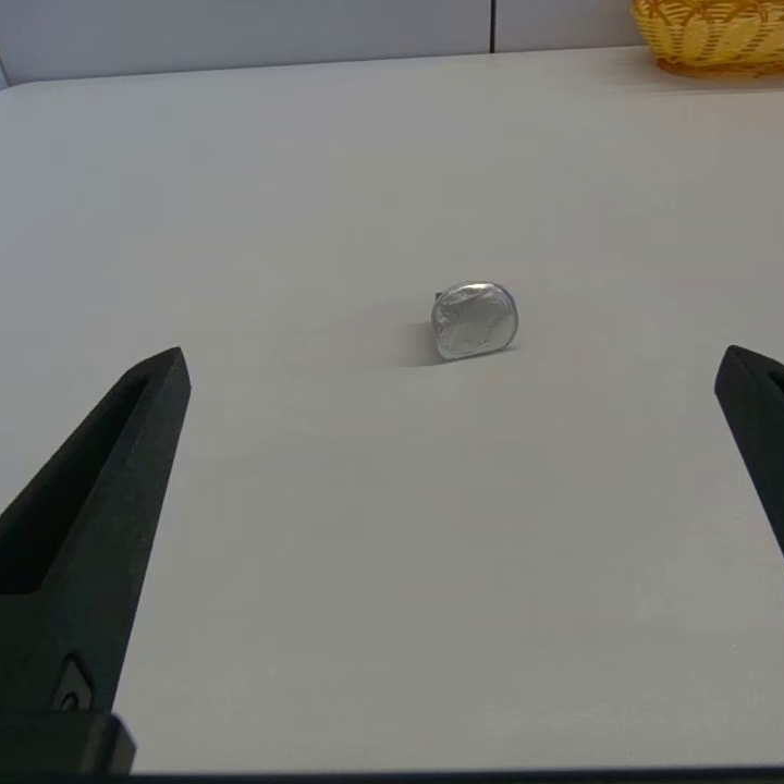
the coffee capsule measured width - 1.4 in.
